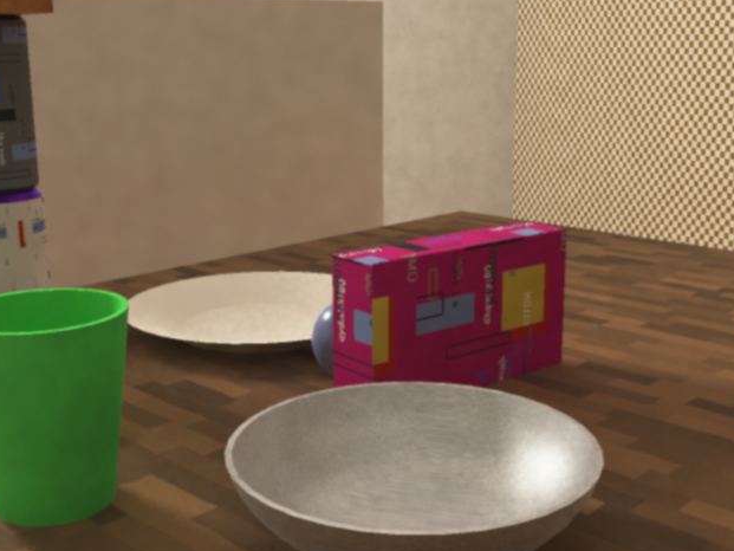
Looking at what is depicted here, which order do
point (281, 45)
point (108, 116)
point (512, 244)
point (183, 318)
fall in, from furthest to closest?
point (281, 45) → point (108, 116) → point (183, 318) → point (512, 244)

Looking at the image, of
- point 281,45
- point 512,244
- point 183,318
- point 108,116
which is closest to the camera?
point 512,244

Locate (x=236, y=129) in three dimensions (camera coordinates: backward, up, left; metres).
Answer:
(-1.241, 0.182, 0.162)

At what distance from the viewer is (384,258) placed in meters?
0.60

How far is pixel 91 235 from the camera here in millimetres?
1118

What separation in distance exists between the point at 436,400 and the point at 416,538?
0.539ft

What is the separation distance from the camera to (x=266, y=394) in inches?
25.69

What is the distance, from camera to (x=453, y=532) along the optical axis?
377 mm

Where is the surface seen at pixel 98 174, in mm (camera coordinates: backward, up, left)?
(-1112, 113, 300)

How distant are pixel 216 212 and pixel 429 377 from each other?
0.67 m

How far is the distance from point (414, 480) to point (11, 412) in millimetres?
200

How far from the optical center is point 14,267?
70.0cm

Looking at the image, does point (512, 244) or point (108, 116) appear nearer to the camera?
point (512, 244)

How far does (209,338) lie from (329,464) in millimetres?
273

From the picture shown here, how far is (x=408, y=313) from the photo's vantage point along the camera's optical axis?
60.9 cm

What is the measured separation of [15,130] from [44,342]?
29.0 centimetres

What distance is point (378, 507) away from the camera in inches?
19.10

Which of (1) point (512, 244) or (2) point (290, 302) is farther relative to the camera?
(2) point (290, 302)

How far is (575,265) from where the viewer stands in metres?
1.01

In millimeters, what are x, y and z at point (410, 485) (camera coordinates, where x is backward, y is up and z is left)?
(-508, -107, -22)

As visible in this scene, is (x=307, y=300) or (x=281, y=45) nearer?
(x=307, y=300)

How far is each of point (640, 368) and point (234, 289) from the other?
35.9cm

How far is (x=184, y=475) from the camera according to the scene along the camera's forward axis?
1.743ft
